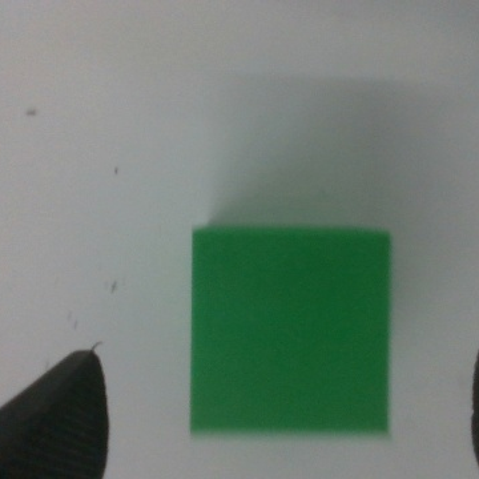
Q1. Would you mind estimating how wide the green cube is, in cm?
A1. The green cube is roughly 5.1 cm across.

Q2. Depth reading at the green cube, in cm?
A2. The depth of the green cube is 15.0 cm.

